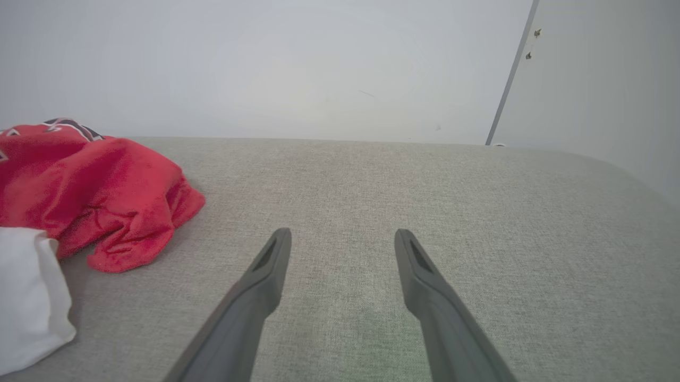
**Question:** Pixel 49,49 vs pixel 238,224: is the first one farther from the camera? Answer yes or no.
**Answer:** Yes

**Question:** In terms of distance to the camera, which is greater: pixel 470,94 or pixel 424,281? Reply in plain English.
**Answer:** Of pixel 470,94 and pixel 424,281, the one with the larger depth is pixel 470,94.

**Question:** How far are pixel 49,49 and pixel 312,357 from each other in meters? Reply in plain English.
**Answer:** Measured point to point, pixel 49,49 and pixel 312,357 are 0.752 m apart.

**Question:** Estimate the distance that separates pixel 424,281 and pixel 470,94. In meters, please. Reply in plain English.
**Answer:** Pixel 424,281 and pixel 470,94 are 0.493 m apart.

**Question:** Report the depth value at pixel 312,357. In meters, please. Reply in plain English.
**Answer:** From where the picture was taken, pixel 312,357 is about 0.142 m away.

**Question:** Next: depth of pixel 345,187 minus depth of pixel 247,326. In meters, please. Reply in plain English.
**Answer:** Pixel 345,187 sits deeper in the scene than pixel 247,326, by 0.186 m.

